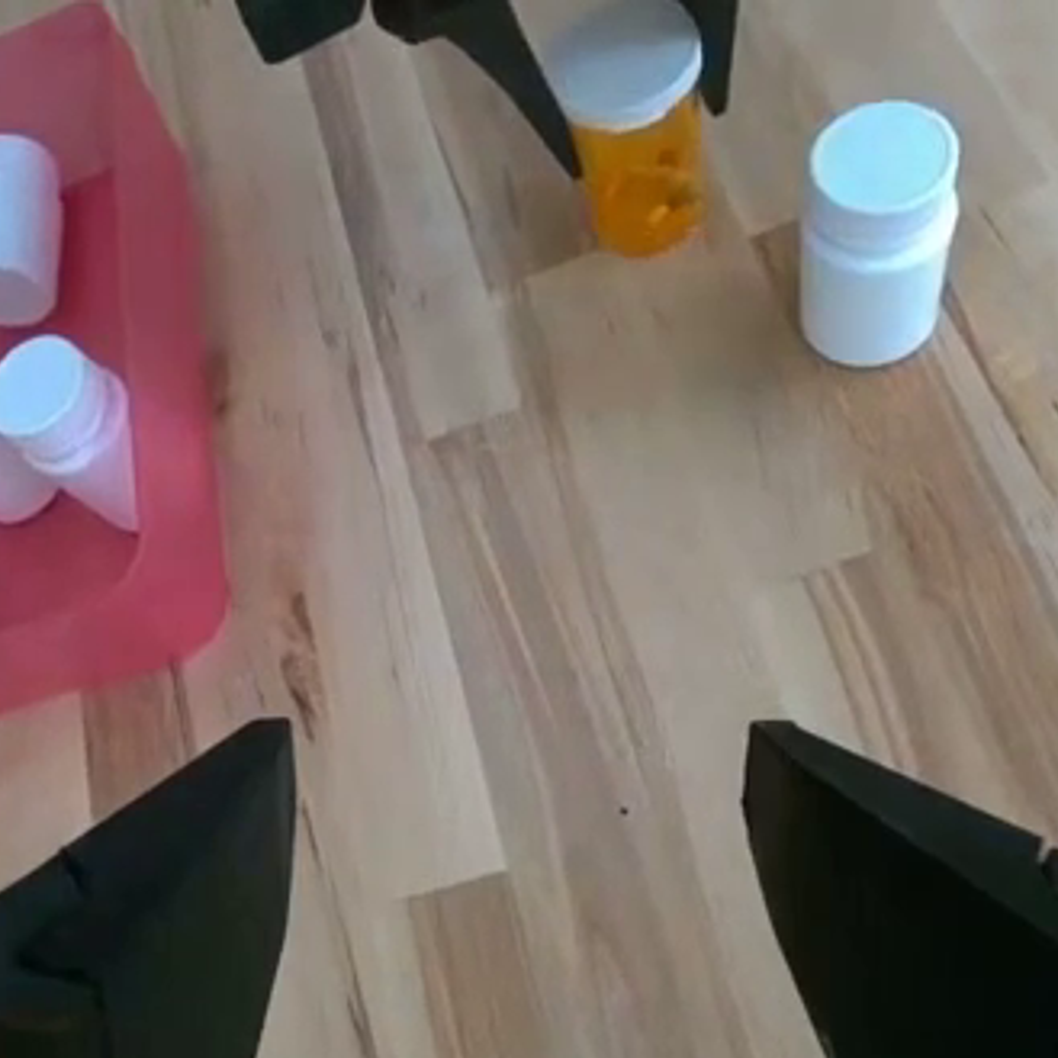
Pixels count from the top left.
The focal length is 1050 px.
the white pill bottle seen at (876, 233) major axis length: 7.6 cm.
gripper opening for the white pill bottle seen at (876, 233): 3.9 cm.
closer to viewer the amber pill bottle seen at (644, 162) vs the white pill bottle seen at (876, 233): The white pill bottle.
